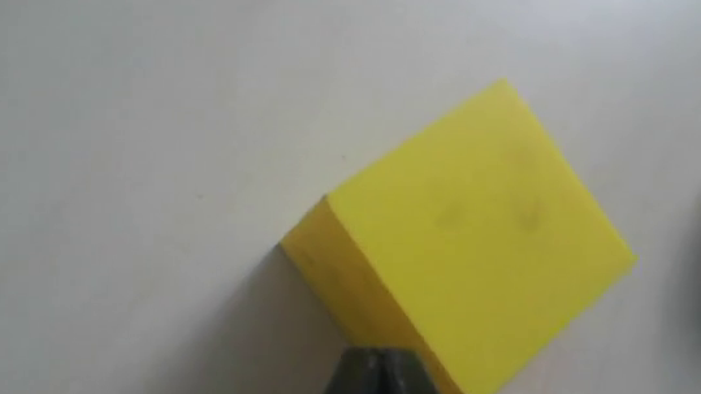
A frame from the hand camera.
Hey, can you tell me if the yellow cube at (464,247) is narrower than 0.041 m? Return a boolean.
False
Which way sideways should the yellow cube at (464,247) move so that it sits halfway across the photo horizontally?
Left
